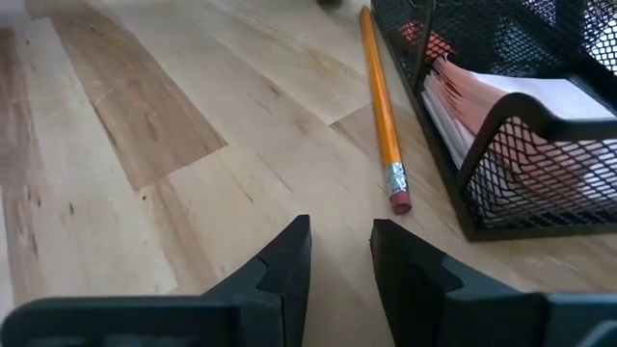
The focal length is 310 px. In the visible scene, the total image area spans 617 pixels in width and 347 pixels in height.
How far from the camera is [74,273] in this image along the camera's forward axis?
88 mm

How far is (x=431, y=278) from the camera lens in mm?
63

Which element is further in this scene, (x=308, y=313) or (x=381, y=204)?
(x=381, y=204)

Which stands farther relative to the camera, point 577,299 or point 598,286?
point 598,286

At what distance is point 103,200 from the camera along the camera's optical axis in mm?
104

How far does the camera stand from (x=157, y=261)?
0.09 meters

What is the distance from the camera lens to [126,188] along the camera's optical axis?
0.11 meters

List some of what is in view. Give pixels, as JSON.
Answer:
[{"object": "pencil", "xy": [380, 106]}, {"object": "organizer", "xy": [501, 135]}]

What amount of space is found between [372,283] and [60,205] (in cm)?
10.3

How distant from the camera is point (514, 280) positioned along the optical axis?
0.09m

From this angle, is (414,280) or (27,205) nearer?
(414,280)

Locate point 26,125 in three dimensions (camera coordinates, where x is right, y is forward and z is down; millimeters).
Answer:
(-115, 124, -19)

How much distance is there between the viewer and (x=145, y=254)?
0.305ft

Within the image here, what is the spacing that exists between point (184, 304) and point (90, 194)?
9.4cm

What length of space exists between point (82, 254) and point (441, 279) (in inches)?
3.90

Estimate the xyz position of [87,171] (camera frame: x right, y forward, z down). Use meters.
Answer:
(-0.081, 0.111, -0.001)

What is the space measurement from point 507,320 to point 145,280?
88mm

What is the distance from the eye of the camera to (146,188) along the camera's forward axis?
0.358 ft
